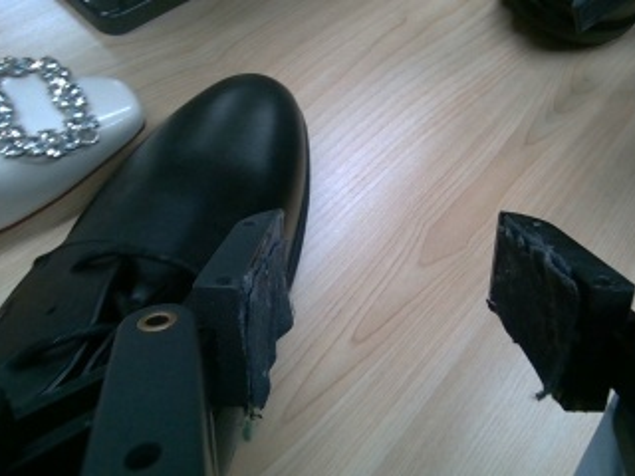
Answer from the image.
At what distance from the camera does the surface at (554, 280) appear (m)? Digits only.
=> 0.076
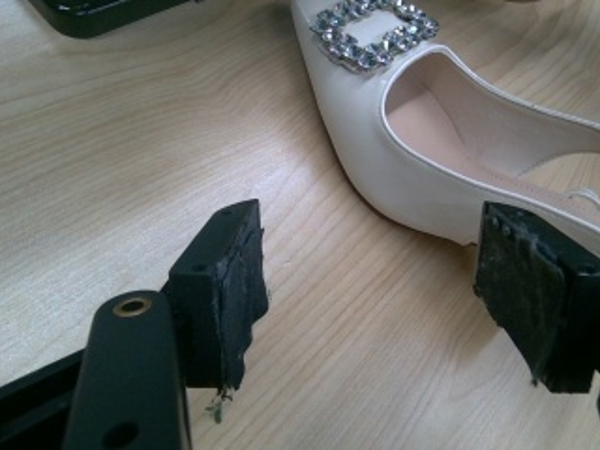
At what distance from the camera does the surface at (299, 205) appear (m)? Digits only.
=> 0.188
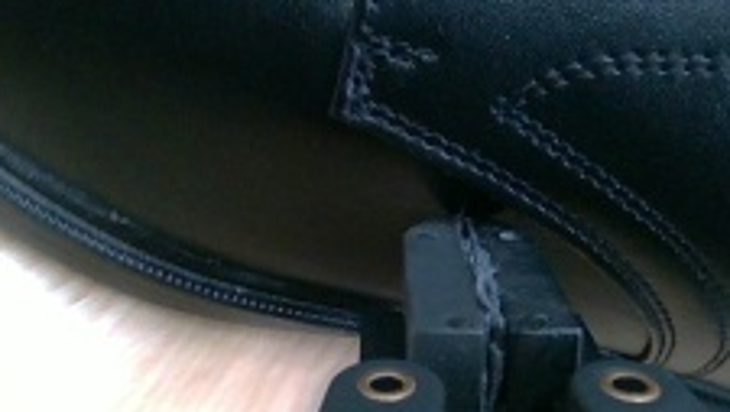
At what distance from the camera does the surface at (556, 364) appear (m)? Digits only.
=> 0.078
